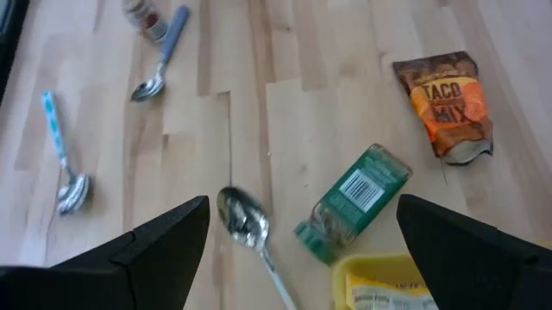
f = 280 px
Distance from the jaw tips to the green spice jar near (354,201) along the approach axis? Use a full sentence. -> The axial distance from the jaws to the green spice jar near (354,201) is 107 millimetres.
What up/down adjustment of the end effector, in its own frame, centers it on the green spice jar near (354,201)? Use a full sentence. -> In the gripper's frame, the vertical correction needed to align with the green spice jar near (354,201) is 56 millimetres down.
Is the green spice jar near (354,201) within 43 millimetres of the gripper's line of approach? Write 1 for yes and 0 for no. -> 0
